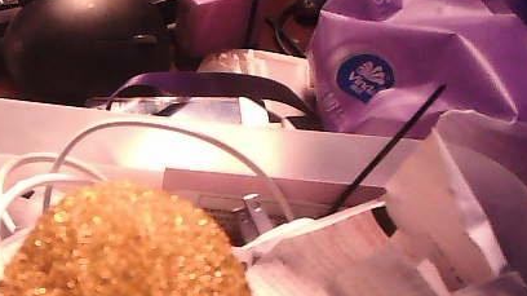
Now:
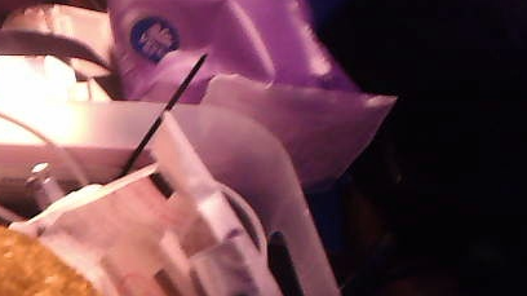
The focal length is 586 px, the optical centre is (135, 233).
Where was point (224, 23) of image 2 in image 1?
[451, 59]
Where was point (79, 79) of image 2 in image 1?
[272, 120]
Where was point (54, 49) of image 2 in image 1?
[249, 91]
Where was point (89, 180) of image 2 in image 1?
[296, 215]
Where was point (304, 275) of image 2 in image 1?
out of view
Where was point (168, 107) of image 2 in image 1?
[392, 141]
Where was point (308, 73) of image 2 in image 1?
out of view
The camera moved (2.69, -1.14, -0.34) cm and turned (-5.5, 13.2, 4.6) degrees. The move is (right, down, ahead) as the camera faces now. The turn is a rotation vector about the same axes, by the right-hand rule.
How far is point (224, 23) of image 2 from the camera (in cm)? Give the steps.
Same point in image 1: (451, 59)
Lens distortion: small
Without the rotation = (451, 59) rotated by (5.5, -13.2, -4.6) degrees = (285, -4)
Disparity in x = 285 − 224 = 61 px
Pixels from centre = 285 − 135 = 150 px
Depth = (focal length × move right − pixels from centre × move ahead) / disparity = (586 × 2.69 − 150 × (-0.34)) / 61 = (1576.34 − (-51)) / 61 = 1627.34 / 61 = 26.7 cm
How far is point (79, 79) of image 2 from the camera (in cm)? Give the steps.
Same point in image 1: (272, 120)
Lens distortion: small
Without the rotation = (272, 120) rotated by (5.5, -13.2, -4.6) degrees = (125, 59)
Disparity in x = 125 − 79 = 46 px
Pixels from centre = 125 − 135 = -10 px
Depth = (focal length × move right − pixels from centre × move ahead) / disparity = (586 × 2.69 − (-10) × (-0.34)) / 46 = (1576.34 − 3.4) / 46 = 1572.94 / 46 = 34.2 cm
